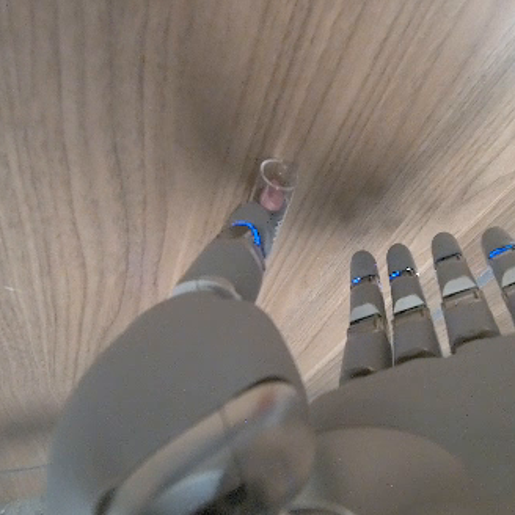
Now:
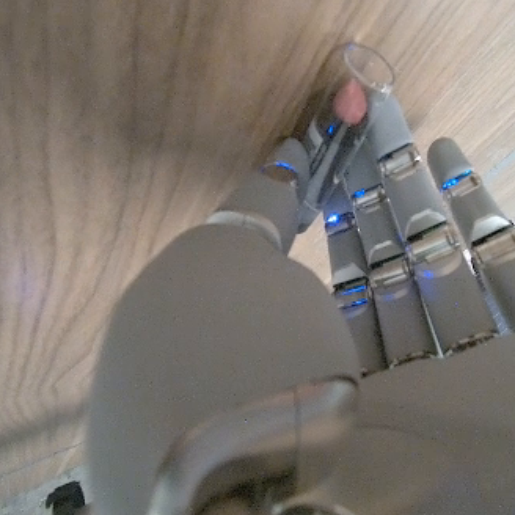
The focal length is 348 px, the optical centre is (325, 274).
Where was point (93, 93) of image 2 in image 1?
[95, 176]
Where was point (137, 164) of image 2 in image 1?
[132, 220]
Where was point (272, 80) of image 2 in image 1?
[217, 171]
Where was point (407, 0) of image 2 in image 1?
[312, 120]
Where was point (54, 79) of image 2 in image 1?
[72, 168]
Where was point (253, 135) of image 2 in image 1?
[215, 207]
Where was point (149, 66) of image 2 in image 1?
[127, 162]
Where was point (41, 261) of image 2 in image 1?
[78, 278]
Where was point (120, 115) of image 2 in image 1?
[114, 189]
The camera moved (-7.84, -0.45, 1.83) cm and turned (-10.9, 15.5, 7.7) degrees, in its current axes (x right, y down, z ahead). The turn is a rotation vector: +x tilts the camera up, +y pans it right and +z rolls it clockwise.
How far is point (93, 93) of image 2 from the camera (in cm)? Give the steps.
Match in image 1: (95, 176)
Lens distortion: small, but non-square pixels can throw off triangulation
Depth ≈ 8.8 cm
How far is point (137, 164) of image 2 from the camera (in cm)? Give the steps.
Match in image 1: (132, 220)
Lens distortion: small, but non-square pixels can throw off triangulation
Depth ≈ 11.4 cm
